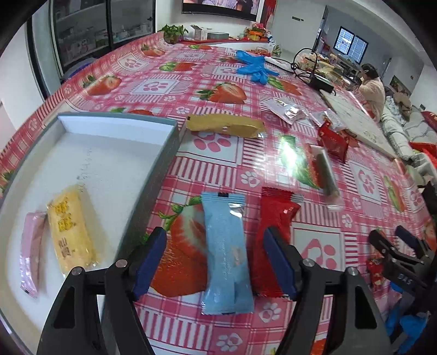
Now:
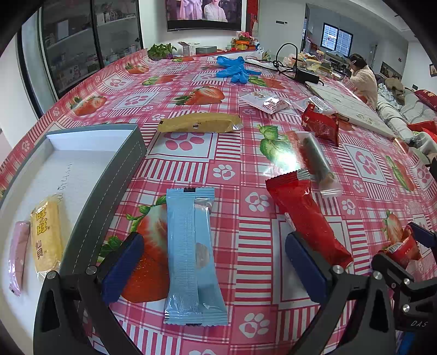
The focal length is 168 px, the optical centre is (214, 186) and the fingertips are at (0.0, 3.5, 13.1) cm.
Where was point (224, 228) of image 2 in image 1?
[250, 231]
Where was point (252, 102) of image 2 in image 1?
[274, 109]
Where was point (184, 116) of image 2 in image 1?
[211, 115]
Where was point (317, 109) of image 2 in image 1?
[332, 126]
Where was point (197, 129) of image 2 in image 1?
[225, 131]
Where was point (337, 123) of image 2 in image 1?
[347, 142]
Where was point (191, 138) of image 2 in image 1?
[218, 139]
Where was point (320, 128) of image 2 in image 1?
[332, 145]
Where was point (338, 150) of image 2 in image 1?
[344, 167]
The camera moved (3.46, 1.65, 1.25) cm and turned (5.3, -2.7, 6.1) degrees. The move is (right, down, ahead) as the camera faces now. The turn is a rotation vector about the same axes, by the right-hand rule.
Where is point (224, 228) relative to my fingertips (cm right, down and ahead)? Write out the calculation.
In image 1: (250, 231)
Lens distortion: small
Without the rotation = (250, 231) rotated by (-5.3, 2.7, -6.1) degrees = (265, 244)
Parallax in x = 265 - 224 = 41 px
Pixels from centre = 265 - 214 = 51 px
Depth = (focal length * move right - pixels from centre * move ahead) / parallax = (168 * 3.46 - 51 * 1.25) / 41 = (581.28 - 63.75) / 41 = 517.53 / 41 = 12.6 cm
Right of the camera = (x - centre x) * depth / focal length = (224 - 214) * 12.6 / 168 = 0.8 cm
Down from the camera = (y - centre y) * depth / focal length = (228 - 186) * 12.6 / 168 = 3.1 cm
Offset = (right, down, depth) - fingertips = (0.8, 3.1, 12.6) - (0.0, 3.5, 13.1) = (0.8, -0.4, -0.5) cm
Between the fingers? yes
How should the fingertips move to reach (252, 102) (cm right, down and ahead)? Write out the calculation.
In image 1: (274, 109)
Lens distortion: too large to triangulate
Estimated depth ~ 21.2 cm
Right of the camera ~ 5.4 cm
Down from the camera ~ -11.9 cm
Offset = (right, down, depth) - fingertips = (5.4, -11.9, 21.2) - (0.0, 3.5, 13.1) = (5.4, -15.4, 8.1) cm
Between the fingers? no
